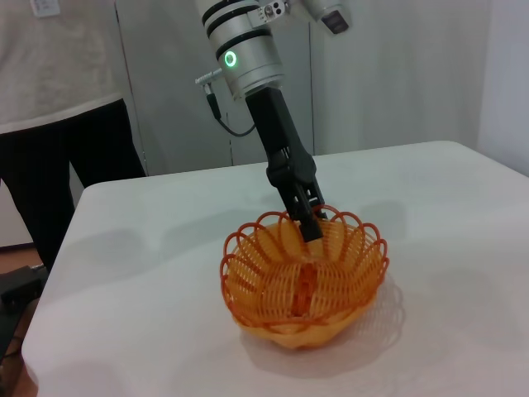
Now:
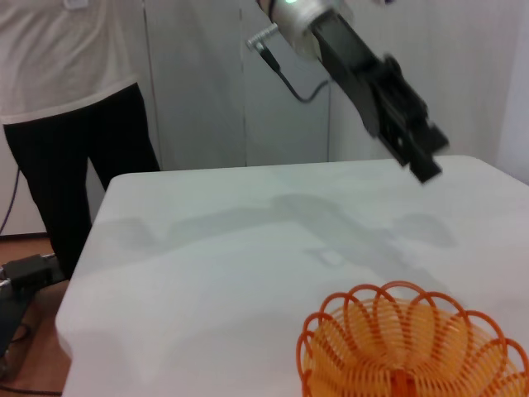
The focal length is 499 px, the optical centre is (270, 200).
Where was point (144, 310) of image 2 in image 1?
[115, 330]
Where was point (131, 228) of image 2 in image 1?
[104, 242]
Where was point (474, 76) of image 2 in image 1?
[453, 62]
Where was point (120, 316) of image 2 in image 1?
[89, 338]
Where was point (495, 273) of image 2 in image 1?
[479, 267]
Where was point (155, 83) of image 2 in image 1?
[135, 85]
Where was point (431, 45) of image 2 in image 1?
[409, 32]
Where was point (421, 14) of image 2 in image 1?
[397, 1]
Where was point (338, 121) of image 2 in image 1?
[322, 113]
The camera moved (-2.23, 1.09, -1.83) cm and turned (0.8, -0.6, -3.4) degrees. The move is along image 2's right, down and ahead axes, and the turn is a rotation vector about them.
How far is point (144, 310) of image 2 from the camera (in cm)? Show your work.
In image 1: (115, 330)
Lens distortion: small
Corrected for the turn = (115, 330) rotated by (-0.8, 0.6, 3.4) degrees = (113, 328)
Parallax in x = 113 - 144 = -31 px
Pixels from centre = 113 - 270 = -157 px
Depth = (focal length · move right - pixels from centre · move ahead) / parallax = (499 · (-2.23) - (-157) · (-1.83)) / (-31) = (-1112.77 - 287.31) / (-31) = -1400.08 / (-31) = 45.2 cm
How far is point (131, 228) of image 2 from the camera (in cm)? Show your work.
In image 1: (104, 242)
Lens distortion: small
Corrected for the turn = (104, 242) rotated by (-0.8, 0.6, 3.4) degrees = (107, 239)
Parallax in x = 107 - 131 = -24 px
Pixels from centre = 107 - 270 = -163 px
Depth = (focal length · move right - pixels from centre · move ahead) / parallax = (499 · (-2.23) - (-163) · (-1.83)) / (-24) = (-1112.77 - 298.29) / (-24) = -1411.06 / (-24) = 58.8 cm
